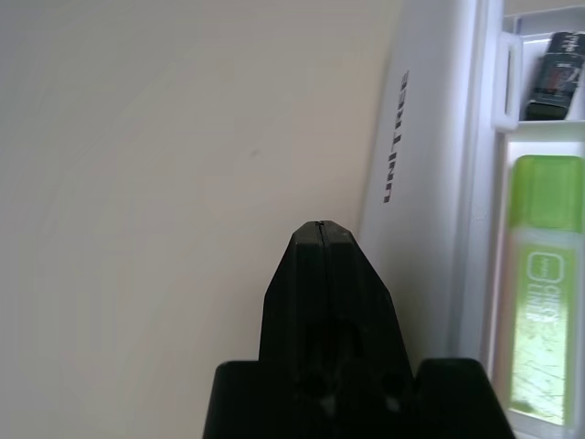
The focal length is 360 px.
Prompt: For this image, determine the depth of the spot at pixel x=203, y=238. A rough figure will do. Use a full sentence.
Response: The picture puts the spot at pixel x=203, y=238 at a depth of 22 cm.

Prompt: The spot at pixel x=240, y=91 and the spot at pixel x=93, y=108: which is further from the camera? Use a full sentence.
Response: From the camera's viewpoint, the farther of the spot at pixel x=240, y=91 and the spot at pixel x=93, y=108 is the spot at pixel x=93, y=108.

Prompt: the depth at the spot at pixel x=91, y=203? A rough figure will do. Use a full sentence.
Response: Seen from the camera, the spot at pixel x=91, y=203 lies at a depth of 26 cm.

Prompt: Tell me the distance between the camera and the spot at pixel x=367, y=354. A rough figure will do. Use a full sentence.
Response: Relative to the camera, the spot at pixel x=367, y=354 sits at a depth of 6 cm.

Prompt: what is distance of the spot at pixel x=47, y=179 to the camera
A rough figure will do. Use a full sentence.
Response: The spot at pixel x=47, y=179 appears at a camera distance of 29 cm.

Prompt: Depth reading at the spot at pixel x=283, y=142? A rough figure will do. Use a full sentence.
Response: The spot at pixel x=283, y=142 has a depth from the camera of 22 cm.

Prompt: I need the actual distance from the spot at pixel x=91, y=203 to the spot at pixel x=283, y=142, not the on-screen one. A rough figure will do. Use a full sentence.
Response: The direct distance between the spot at pixel x=91, y=203 and the spot at pixel x=283, y=142 works out to 15 cm.

